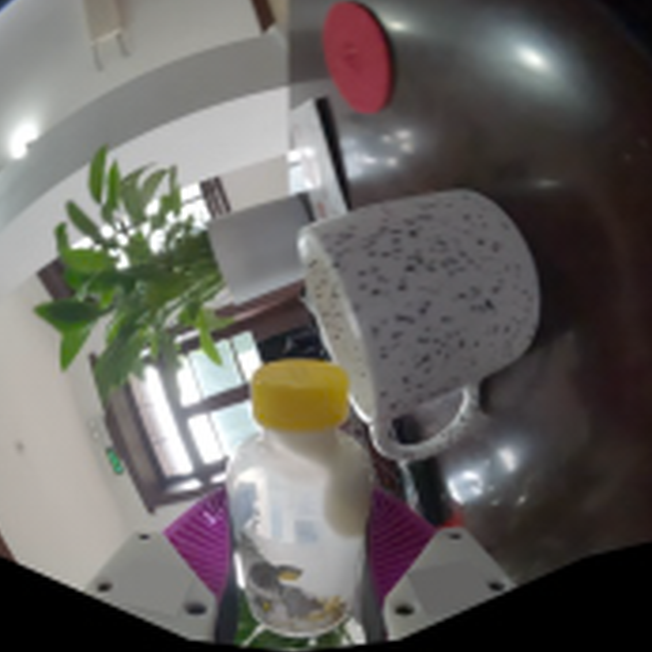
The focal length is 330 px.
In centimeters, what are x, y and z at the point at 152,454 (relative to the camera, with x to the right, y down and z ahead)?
(-205.8, 151.3, 333.7)

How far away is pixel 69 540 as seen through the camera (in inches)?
71.60

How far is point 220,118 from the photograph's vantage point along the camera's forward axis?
947 millimetres

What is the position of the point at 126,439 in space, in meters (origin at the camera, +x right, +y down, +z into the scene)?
(-2.184, 1.217, 2.989)

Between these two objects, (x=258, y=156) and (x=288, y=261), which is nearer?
(x=288, y=261)

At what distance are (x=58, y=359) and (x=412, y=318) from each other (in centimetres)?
403.6

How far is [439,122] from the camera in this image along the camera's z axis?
130 mm

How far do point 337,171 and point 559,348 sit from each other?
0.255 meters

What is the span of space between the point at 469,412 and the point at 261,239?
1.297ft

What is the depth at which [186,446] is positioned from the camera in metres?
3.416

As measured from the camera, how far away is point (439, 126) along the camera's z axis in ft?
0.433

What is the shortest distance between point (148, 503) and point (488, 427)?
397.9cm

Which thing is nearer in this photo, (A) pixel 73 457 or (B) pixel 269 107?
(B) pixel 269 107

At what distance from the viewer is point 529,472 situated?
0.146 meters

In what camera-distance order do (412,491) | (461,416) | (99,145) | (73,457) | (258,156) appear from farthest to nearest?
(73,457), (258,156), (99,145), (412,491), (461,416)

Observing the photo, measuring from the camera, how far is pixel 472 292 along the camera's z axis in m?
0.112

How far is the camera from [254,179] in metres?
2.896

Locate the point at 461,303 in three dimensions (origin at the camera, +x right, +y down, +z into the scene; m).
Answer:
(0.048, -0.009, 0.111)

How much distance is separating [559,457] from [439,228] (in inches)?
4.75

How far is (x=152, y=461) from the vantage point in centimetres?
330.6

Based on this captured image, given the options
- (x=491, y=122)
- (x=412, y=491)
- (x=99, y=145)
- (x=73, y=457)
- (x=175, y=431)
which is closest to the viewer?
(x=491, y=122)

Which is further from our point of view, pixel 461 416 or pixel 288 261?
pixel 288 261

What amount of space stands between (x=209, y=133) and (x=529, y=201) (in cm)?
121.7
